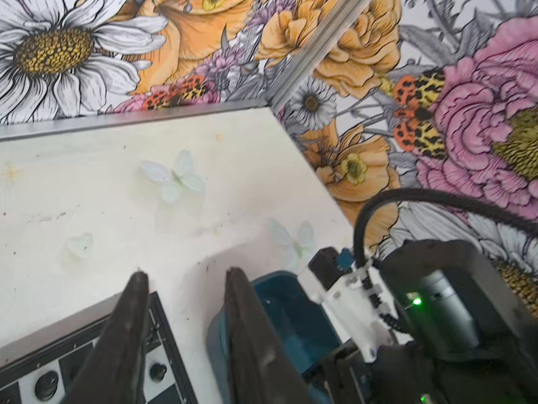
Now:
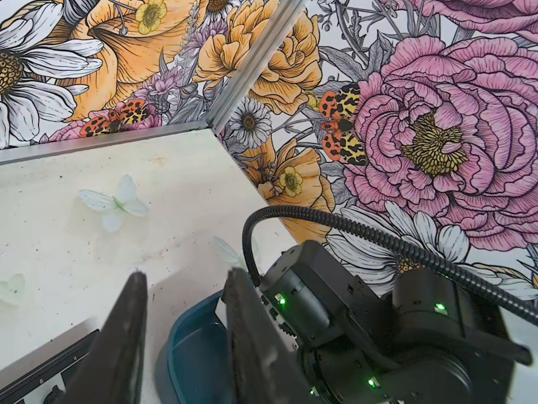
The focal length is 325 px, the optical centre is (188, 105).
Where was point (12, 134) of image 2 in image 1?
[82, 104]
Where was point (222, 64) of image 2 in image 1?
[286, 42]
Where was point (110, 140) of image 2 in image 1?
[170, 114]
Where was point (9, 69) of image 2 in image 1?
[81, 44]
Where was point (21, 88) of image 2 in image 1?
[92, 62]
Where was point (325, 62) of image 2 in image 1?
[405, 43]
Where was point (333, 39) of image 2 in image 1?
[417, 17]
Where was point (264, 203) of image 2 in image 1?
[323, 188]
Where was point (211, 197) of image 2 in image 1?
[267, 177]
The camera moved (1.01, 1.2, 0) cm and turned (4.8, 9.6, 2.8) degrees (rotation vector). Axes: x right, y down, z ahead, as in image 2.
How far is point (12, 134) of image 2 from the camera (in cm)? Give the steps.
Match in image 1: (82, 104)
Lens distortion: small
Without the rotation = (82, 104) rotated by (-4.8, -9.6, -2.8) degrees = (18, 139)
Disparity in x = 18 - 12 = 6 px, too small to triangulate
Estimated depth ≈ 52.2 cm
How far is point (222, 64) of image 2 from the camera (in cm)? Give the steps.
Match in image 1: (286, 42)
Lens distortion: small
Without the rotation = (286, 42) rotated by (-4.8, -9.6, -2.8) degrees = (226, 68)
Disparity in x = 226 - 222 = 4 px, too small to triangulate
Estimated depth ≈ 75.7 cm
